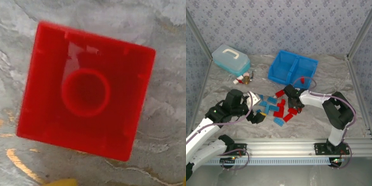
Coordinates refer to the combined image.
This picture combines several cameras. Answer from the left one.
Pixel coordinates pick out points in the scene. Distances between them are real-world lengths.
The spot at 121,152 lies at a distance from the spot at 148,27 of about 1.7 inches.
As the crow flies, the spot at 151,27 to the spot at 185,118 is 1.4 inches.
The estimated depth of the spot at 182,74 from the camera is 3.4 inches.
Measured from the camera, the spot at 121,152 is 3.0 inches away.
The spot at 41,159 lies at a distance from the spot at 182,74 of about 2.4 inches.
From where the picture was taken, the spot at 141,14 is about 3.4 inches away.
Along the camera's viewing axis, the spot at 41,159 is 3.8 inches out.
